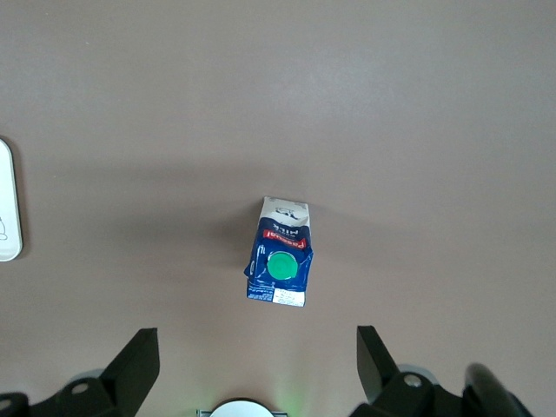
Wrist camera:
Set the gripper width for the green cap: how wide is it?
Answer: About 3.5cm, judging by the image.
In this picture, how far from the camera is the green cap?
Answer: I'd say 38.7cm.
